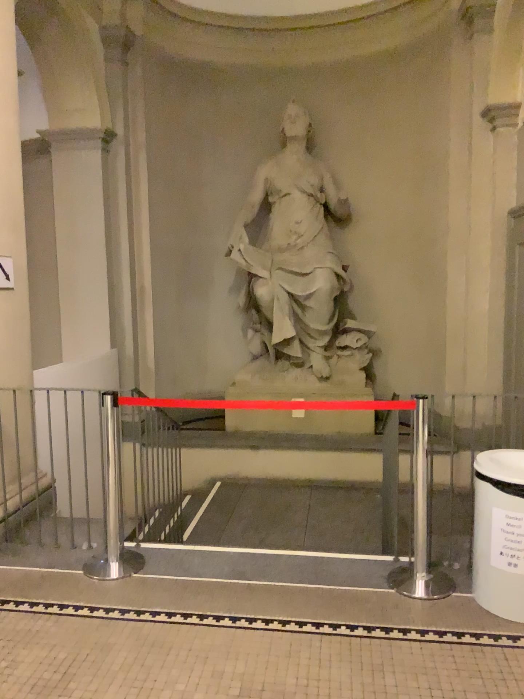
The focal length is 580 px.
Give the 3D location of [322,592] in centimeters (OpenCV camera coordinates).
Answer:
(32, 130, 301)

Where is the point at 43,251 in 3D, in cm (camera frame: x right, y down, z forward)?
(-164, -68, 437)

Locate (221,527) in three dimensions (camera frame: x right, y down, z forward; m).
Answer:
(-0.34, 1.57, 4.91)

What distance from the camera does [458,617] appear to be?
275 centimetres

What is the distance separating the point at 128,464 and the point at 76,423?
0.41m

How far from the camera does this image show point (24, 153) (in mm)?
4090

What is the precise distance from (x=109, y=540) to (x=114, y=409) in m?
0.78

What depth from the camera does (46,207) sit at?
443 centimetres

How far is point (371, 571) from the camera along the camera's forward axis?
3.19 meters

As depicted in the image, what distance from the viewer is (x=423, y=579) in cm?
305

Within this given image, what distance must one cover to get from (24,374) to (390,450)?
2.54 metres

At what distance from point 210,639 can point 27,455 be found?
1.99 metres

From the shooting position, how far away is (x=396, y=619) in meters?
2.73

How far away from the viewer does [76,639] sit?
2.64 metres

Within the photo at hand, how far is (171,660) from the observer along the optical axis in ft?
8.16

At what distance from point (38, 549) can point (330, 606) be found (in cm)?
179

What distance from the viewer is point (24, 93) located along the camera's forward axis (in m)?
4.16
